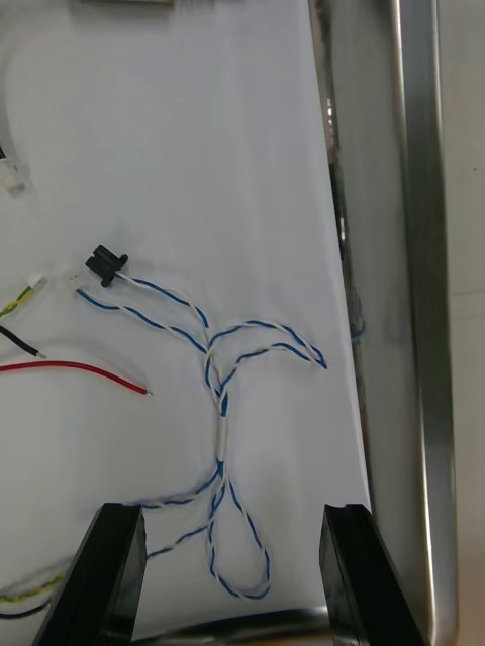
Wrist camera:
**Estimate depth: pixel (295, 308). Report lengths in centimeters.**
About 14.5 centimeters.

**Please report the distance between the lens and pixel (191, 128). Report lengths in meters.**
About 0.129 meters.

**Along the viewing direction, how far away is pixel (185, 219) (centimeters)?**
About 13.5 centimeters.

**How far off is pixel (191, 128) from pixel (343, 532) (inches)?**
About 4.9 inches.

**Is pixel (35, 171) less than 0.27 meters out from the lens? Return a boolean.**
True

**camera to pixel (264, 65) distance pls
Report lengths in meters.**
About 0.126 meters.

